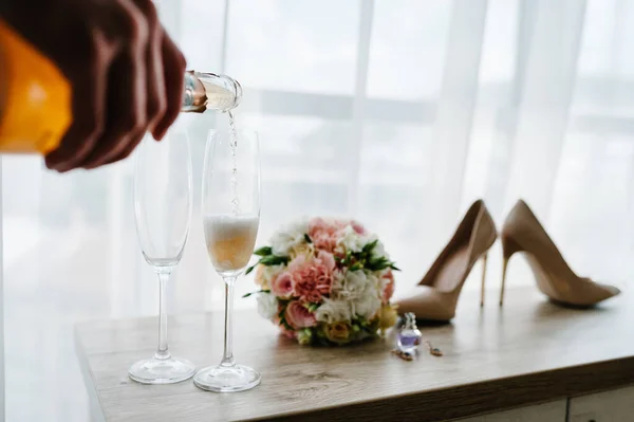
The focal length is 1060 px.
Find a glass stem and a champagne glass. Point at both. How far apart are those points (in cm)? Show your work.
Glass stem: pixel (228, 324), depth ≈ 109.5 cm
Champagne glass: pixel (229, 237), depth ≈ 107.6 cm
Difference in the image plane ≈ 9.0 cm
Depth difference = 109.5 − 107.6 = 1.9 cm
Total distance = √(difference in the image plane² + depth difference²) = √(9.0² + 1.9²) = 9.2 cm
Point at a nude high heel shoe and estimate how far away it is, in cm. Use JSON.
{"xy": [453, 267], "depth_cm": 141.5}
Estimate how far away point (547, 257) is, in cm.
147.4
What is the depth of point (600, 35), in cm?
185.0
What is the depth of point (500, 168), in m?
1.741
